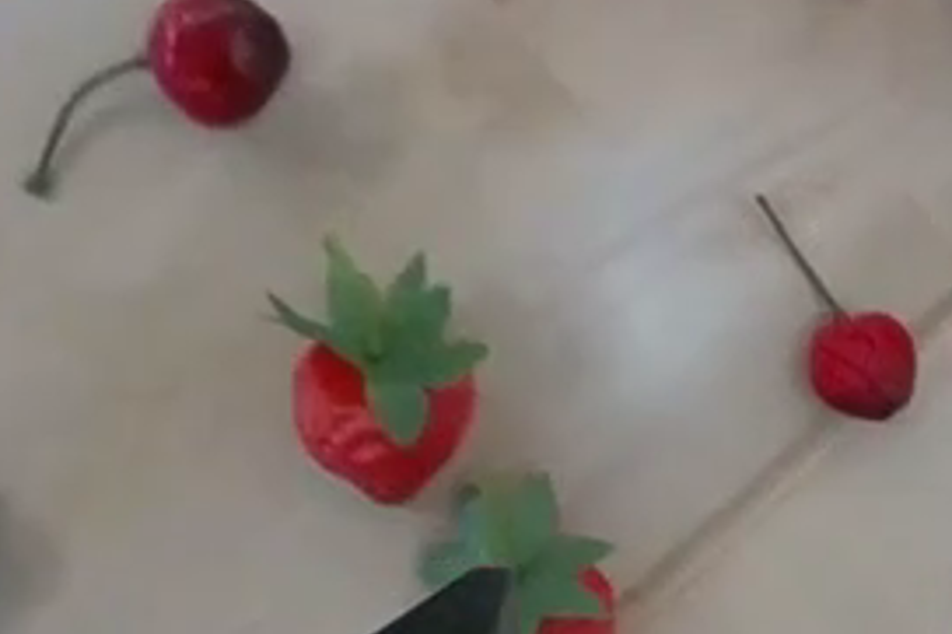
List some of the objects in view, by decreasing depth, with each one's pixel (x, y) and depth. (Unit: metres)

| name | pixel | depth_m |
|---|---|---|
| red strawberry | [859, 366] | 0.228 |
| red strawberry | [383, 394] | 0.188 |

